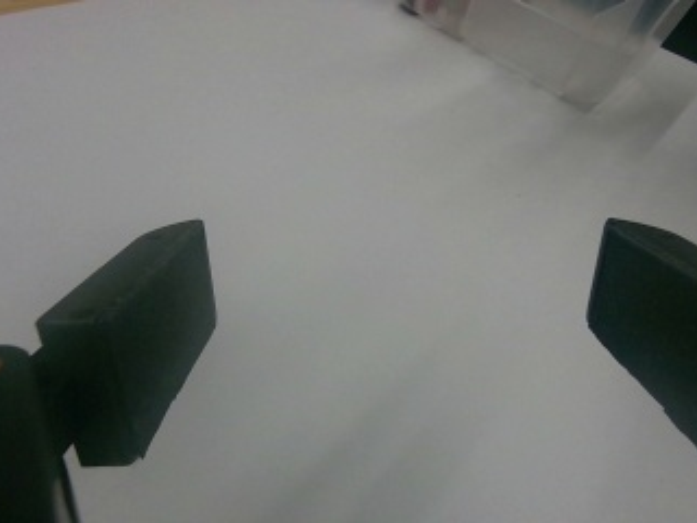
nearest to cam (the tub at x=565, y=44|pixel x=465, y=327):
pixel x=465, y=327
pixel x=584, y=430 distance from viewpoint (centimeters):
19.9
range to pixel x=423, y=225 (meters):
0.265
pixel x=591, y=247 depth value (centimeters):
27.6
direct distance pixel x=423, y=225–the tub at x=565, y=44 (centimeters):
21.7
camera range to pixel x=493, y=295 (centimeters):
24.0
